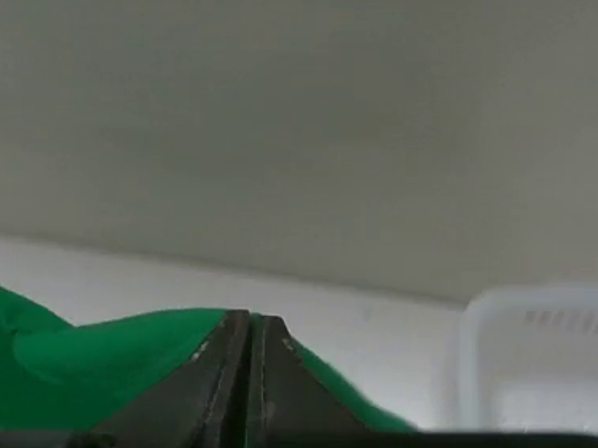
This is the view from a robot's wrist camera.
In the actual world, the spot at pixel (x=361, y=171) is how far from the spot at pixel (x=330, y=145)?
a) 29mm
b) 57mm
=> a
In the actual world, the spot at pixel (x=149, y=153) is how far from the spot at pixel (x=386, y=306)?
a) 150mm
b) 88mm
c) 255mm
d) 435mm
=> c
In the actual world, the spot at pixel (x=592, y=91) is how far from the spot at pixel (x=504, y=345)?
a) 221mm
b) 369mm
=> a
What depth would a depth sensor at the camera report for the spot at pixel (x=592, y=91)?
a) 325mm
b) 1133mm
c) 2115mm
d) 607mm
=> a
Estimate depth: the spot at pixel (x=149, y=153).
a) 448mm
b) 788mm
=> a
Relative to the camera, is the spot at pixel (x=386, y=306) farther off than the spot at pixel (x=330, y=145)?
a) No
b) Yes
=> b
